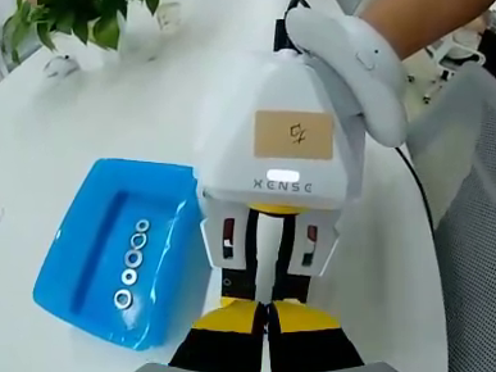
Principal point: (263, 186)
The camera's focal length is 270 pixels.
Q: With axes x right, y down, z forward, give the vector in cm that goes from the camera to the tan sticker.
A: [0.7, -1.5, 8.6]
